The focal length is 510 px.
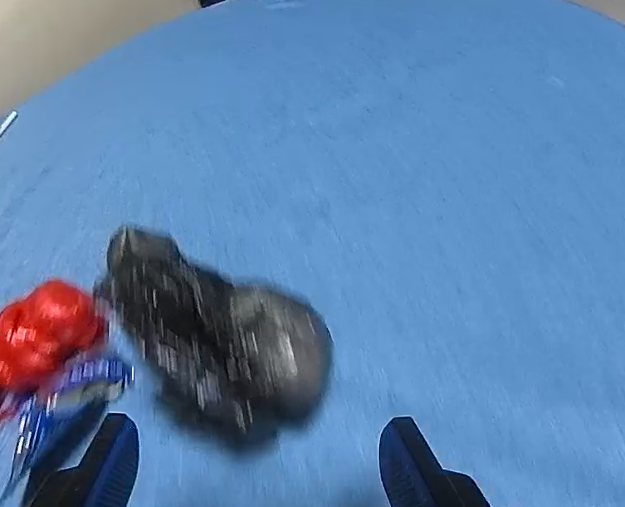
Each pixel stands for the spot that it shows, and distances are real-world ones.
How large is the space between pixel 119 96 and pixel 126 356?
1.090 feet

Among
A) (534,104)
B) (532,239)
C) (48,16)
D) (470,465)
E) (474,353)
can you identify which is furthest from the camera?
(48,16)

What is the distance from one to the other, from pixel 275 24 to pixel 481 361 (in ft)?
1.338

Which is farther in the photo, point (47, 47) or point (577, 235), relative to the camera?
point (47, 47)

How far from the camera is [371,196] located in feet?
0.916

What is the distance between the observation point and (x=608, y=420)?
0.166m

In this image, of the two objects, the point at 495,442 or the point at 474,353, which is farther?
the point at 474,353

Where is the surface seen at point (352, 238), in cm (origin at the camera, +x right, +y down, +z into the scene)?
(2.1, -0.8, 26.3)

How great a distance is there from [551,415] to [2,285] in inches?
14.35

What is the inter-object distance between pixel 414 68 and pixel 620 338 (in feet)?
0.805

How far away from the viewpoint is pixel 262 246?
0.278 m

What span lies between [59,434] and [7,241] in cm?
21.7

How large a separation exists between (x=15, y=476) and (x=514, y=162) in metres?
0.322

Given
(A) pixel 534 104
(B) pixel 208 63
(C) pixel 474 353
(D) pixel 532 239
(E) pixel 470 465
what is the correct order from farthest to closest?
(B) pixel 208 63, (A) pixel 534 104, (D) pixel 532 239, (C) pixel 474 353, (E) pixel 470 465

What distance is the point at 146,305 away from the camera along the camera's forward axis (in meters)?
0.177

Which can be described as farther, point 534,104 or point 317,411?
point 534,104

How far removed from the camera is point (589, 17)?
1.157ft

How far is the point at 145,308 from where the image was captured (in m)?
0.177

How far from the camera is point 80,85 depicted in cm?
55.3

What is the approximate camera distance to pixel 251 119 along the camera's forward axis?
1.212 feet

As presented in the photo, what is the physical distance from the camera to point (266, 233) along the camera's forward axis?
0.284 meters

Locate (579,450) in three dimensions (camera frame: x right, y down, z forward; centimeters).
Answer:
(10.3, 7.1, 16.3)

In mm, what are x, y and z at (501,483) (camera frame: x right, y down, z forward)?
(72, 82, 165)
